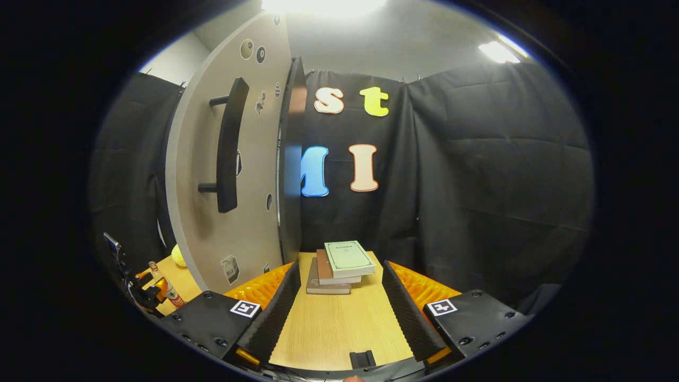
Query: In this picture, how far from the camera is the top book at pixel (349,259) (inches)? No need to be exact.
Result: 25
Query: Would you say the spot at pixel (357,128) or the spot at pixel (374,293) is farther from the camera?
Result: spot at pixel (357,128)
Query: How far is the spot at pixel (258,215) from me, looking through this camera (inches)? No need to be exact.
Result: 11
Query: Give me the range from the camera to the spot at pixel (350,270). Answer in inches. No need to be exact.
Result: 23
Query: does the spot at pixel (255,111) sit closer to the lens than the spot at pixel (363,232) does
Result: yes
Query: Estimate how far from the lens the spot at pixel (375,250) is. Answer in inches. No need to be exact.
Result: 41
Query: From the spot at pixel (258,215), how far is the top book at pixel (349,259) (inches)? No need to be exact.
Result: 19
